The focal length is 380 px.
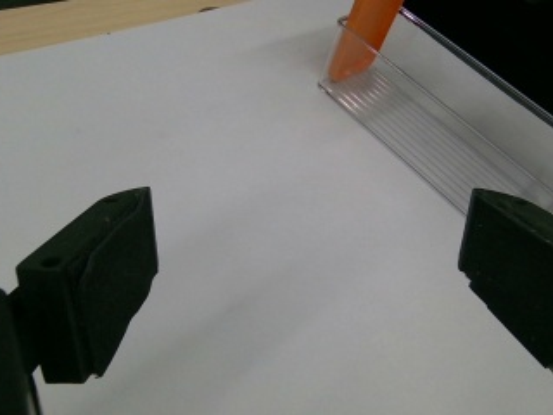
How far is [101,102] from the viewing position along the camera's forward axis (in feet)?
1.068

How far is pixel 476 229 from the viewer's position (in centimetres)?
9.0

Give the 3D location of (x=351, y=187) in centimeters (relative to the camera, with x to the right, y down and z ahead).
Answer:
(6.7, -1.8, 33.5)

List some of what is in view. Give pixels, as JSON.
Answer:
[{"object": "case", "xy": [363, 38]}, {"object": "tray", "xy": [474, 130]}]

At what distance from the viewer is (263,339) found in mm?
244

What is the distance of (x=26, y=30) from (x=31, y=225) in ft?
0.817

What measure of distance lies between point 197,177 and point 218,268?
0.082 metres

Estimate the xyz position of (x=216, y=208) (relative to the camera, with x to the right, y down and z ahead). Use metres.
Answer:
(-0.046, 0.001, 0.292)

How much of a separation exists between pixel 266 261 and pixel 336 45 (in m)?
0.228

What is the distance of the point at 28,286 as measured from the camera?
0.063 metres

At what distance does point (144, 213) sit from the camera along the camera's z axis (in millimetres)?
89

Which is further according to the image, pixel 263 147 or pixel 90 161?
pixel 263 147

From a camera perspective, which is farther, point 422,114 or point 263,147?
point 422,114

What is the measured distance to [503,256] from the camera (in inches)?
3.19

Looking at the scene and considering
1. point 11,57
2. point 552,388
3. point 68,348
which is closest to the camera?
point 68,348

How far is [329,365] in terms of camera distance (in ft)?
0.800

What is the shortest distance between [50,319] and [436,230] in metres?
0.320

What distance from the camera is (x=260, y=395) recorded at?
0.226m
